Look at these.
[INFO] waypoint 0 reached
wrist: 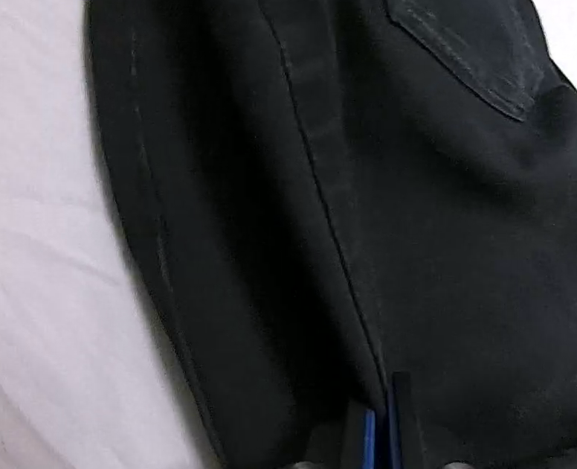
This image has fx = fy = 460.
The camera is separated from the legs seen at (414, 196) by 5.4 inches.
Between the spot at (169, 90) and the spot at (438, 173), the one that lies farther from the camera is the spot at (438, 173).
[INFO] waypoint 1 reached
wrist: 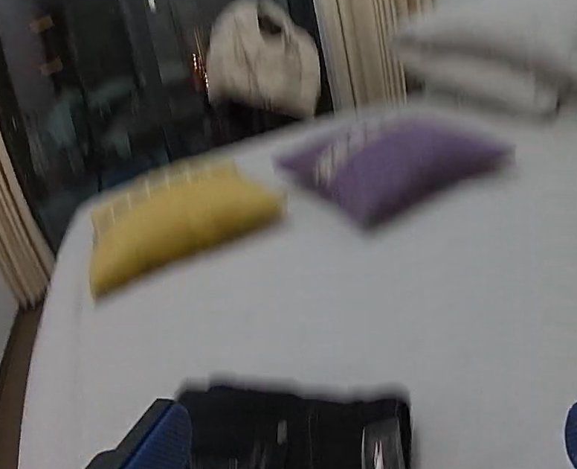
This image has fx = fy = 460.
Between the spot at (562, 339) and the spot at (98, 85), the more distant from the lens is the spot at (98, 85).
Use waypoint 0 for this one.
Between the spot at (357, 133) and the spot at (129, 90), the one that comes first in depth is the spot at (129, 90).
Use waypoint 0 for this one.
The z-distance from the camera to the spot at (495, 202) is 5.7 inches.
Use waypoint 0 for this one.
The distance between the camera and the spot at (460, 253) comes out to 5.4 inches.
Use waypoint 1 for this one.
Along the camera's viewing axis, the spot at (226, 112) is 90.4 inches out.
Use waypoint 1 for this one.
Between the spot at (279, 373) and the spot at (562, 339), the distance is 13.1 inches.
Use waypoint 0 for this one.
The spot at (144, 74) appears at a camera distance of 4.4 inches.
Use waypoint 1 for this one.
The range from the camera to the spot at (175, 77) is 107.6 inches.
